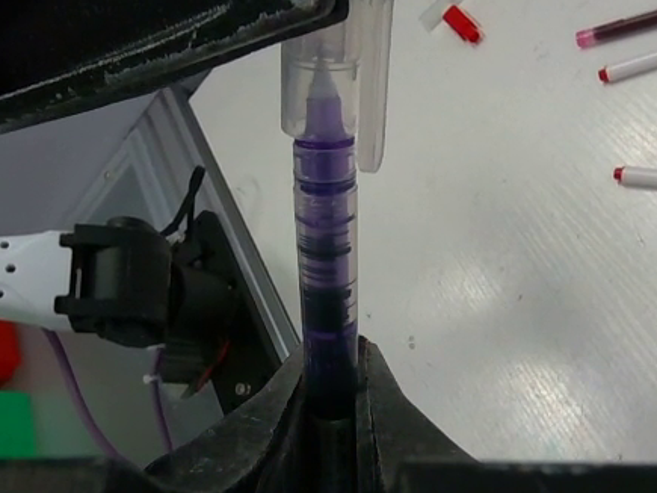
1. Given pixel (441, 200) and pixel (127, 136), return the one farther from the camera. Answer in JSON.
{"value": "pixel (127, 136)"}
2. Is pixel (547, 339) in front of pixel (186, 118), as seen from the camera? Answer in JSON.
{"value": true}
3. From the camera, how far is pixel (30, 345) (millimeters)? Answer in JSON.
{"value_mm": 767}
